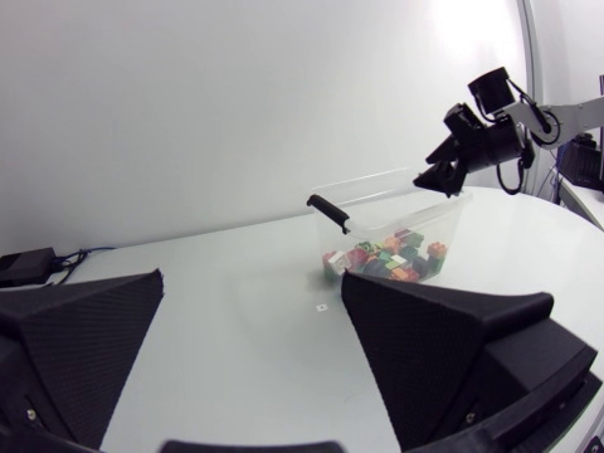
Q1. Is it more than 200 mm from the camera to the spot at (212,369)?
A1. Yes

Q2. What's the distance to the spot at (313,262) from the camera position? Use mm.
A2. ~624 mm

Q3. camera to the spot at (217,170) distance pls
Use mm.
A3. ~713 mm

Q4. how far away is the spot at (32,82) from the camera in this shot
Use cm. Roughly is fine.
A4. ~42 cm

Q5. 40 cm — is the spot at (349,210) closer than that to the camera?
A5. No

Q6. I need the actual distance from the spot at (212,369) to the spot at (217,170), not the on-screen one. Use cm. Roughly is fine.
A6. ~51 cm

